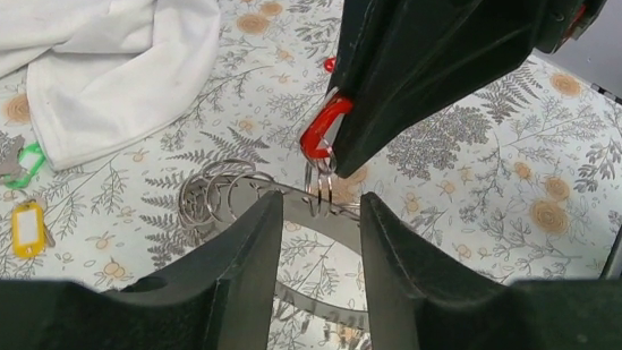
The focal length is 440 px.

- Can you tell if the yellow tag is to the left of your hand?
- Yes
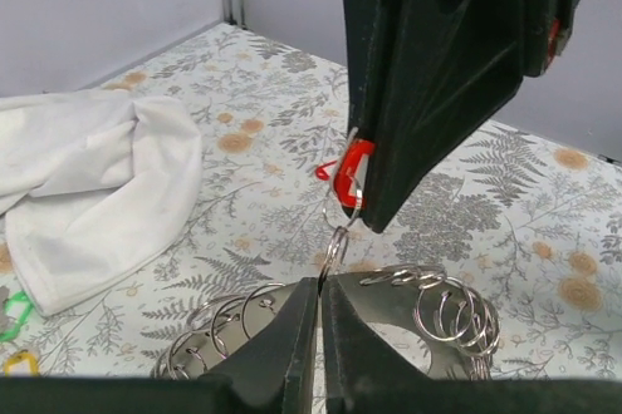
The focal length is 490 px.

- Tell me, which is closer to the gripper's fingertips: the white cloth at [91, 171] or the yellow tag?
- The yellow tag
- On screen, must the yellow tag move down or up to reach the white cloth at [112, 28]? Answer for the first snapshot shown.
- Up
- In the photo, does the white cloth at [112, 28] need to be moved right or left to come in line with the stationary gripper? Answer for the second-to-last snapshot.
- Right
